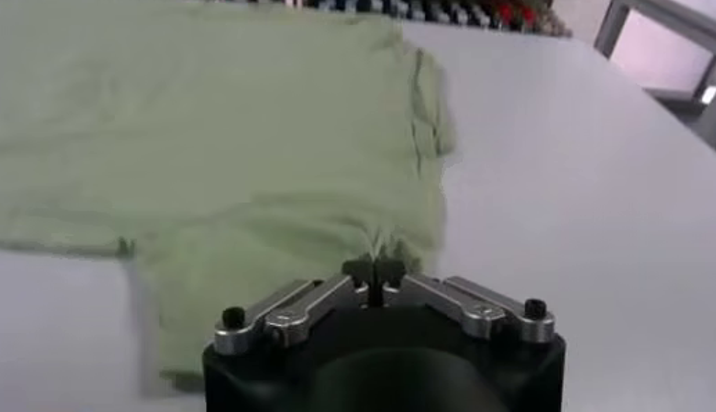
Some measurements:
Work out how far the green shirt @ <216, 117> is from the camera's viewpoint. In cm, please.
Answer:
About 38.7 cm from the camera.
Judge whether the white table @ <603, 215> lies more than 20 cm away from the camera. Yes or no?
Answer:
Yes
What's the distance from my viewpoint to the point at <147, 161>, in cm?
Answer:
Approximately 33.2 cm.
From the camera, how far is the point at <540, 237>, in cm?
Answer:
Close to 30.7 cm.
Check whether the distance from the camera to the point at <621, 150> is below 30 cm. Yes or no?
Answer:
No
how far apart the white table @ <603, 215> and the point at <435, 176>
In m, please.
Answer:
That's roughly 0.129 m.
